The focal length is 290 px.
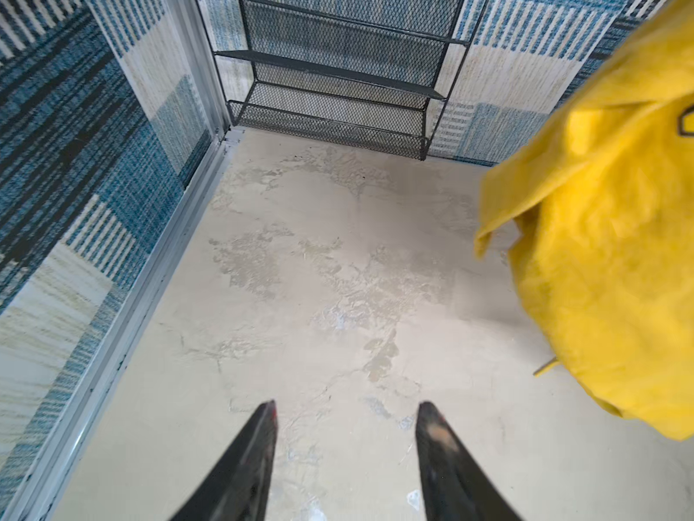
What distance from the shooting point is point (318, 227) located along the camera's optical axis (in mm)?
498

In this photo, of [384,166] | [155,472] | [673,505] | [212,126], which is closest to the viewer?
[155,472]

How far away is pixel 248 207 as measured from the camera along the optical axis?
0.507 meters

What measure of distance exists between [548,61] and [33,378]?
0.818 metres

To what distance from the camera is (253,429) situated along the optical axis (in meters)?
0.082

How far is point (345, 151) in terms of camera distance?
1.937 feet

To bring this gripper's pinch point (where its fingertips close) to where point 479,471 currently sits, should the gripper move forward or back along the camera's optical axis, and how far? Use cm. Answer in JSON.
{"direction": "back", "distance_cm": 2.5}

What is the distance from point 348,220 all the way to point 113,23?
393mm

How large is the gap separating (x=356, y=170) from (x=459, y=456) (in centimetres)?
53.7

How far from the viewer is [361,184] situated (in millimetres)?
551

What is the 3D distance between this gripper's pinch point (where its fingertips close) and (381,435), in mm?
309

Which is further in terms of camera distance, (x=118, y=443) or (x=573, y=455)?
(x=573, y=455)

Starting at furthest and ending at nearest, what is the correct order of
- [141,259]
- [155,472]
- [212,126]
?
1. [212,126]
2. [141,259]
3. [155,472]

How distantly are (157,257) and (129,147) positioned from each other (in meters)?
0.167

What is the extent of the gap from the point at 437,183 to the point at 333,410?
0.419m

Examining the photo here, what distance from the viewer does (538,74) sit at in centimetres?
47.8

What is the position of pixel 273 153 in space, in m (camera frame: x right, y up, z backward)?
(-0.145, 0.198, -0.572)

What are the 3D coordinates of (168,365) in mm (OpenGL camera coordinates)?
(-230, -126, -379)

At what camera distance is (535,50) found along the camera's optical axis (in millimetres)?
451

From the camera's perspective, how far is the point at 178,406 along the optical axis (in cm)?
35.9

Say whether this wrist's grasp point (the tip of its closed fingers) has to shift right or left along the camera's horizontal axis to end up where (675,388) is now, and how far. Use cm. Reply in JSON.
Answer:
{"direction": "right", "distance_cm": 23.3}

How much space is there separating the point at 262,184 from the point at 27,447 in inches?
17.50

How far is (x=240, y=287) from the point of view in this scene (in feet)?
1.431

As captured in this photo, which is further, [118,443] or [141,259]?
[141,259]

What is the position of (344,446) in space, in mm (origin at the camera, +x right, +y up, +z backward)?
(-3, -207, -354)

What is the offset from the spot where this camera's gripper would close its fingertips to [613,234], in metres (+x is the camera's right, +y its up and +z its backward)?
(0.139, 0.061, -0.055)

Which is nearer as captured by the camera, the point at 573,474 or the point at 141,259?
the point at 573,474
